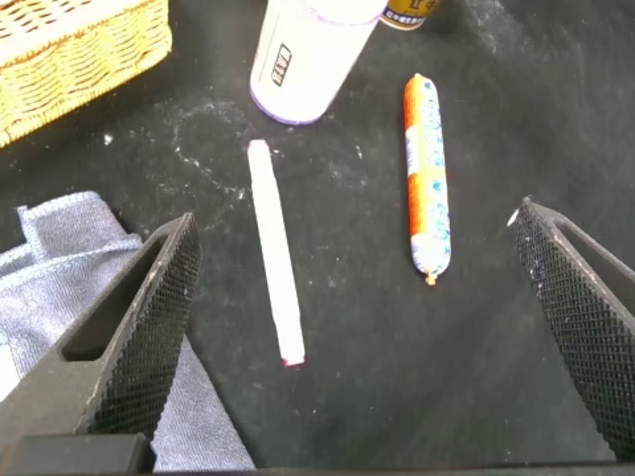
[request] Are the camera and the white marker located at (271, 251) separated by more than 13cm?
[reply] Yes.
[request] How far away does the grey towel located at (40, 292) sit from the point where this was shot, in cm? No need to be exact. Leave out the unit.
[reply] 21
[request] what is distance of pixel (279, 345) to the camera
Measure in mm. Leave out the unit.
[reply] 270
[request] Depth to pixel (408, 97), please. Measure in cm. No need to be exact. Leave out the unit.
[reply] 35
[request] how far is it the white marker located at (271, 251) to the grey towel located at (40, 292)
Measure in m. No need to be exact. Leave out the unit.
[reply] 0.13
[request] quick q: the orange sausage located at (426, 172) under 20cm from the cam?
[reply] No.
